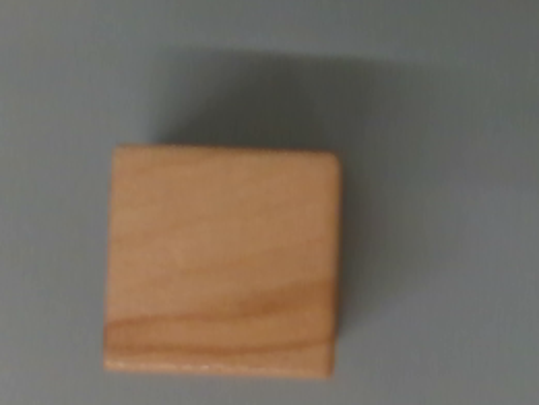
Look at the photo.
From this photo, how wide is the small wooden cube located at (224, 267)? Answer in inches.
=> My estimate is 1.7 in.
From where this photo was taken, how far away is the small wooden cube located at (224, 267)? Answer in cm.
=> Its depth is about 24.1 cm.
